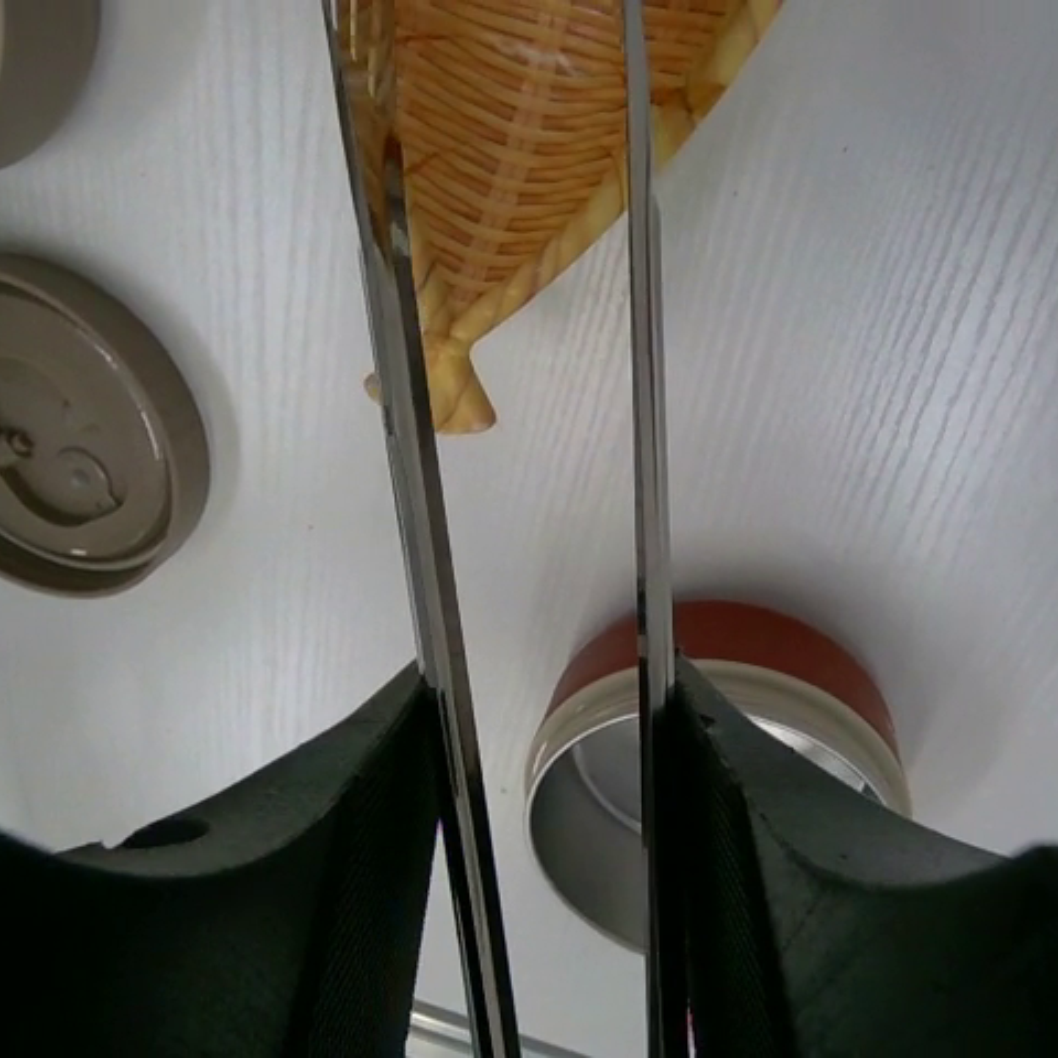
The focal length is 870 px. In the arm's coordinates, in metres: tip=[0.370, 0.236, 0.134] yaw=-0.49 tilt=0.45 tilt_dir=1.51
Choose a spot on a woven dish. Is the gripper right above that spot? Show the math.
Woven dish: pixel (510, 120)
Where the gripper would land: (632, 432)
Gap right in the picture ≈ -0.027 m
Gap up in the picture ≈ 0.082 m
Picture right, in the arm's axes = (cos(yaw), sin(yaw)) = (cos(-0.49), sin(-0.49)) = (0.882, -0.471)
Picture up, in the arm's axes = (-sin(yaw), cos(yaw)) = (0.471, 0.882)
Move = gap right · picture right + gap up · picture up = -0.027 · (0.882, -0.471) + 0.082 · (0.471, 0.882) = (0.015, 0.085) m
New position = tip + move = (0.370, 0.236) + (0.015, 0.085) = (0.385, 0.321) m
Distance to move = √(0.015² + 0.085²) = 0.086 m
Lined up (within 0.02 m)? 0.086 ≥ 0.02, so no
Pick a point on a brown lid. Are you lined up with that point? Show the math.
Brown lid: pixel (34, 419)
Where the gripper would land: (632, 432)
Gap right in the picture ≈ -0.201 m
Gap up in the picture ≈ -0.011 m
Picture right, in the arm's axes = (cos(yaw), sin(yaw)) = (cos(-0.49), sin(-0.49)) = (0.882, -0.471)
Picture up, in the arm's axes = (-sin(yaw), cos(yaw)) = (0.471, 0.882)
Move = gap right · picture right + gap up · picture up = -0.201 · (0.882, -0.471) + (-0.011) · (0.471, 0.882) = (-0.182, 0.085) m
New position = tip + move = (0.370, 0.236) + (-0.182, 0.085) = (0.188, 0.321) m
Distance to move = √((-0.182)² + 0.085²) = 0.201 m
Lined up (within 0.02 m)? 0.201 ≥ 0.02, so no
